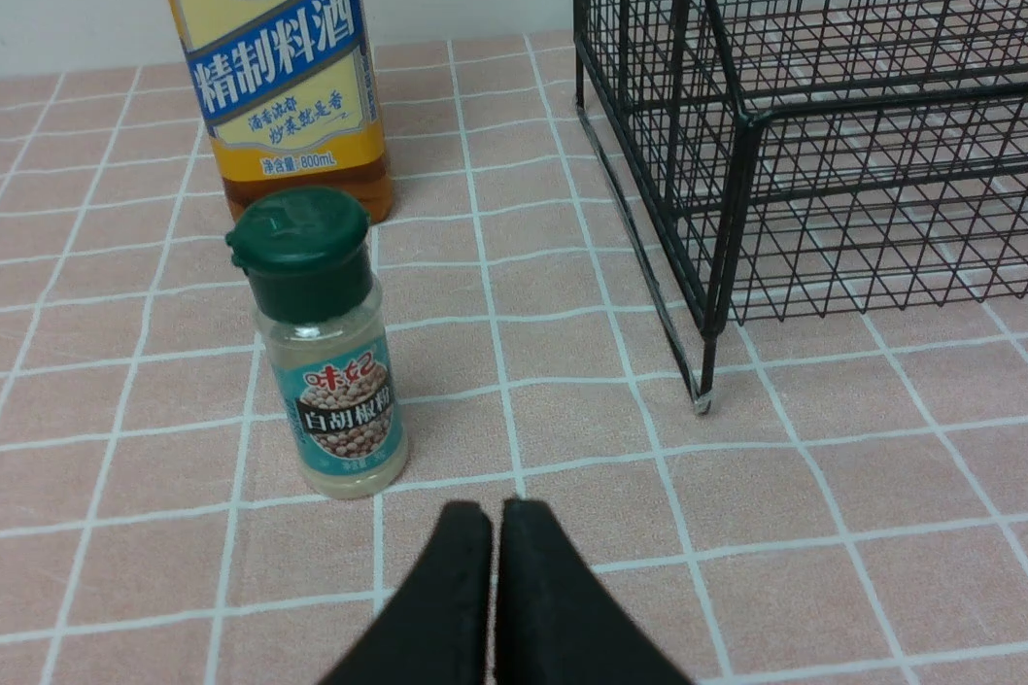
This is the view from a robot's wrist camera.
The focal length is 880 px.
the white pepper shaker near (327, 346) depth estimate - 25.3 centimetres
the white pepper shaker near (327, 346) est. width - 3.5 centimetres
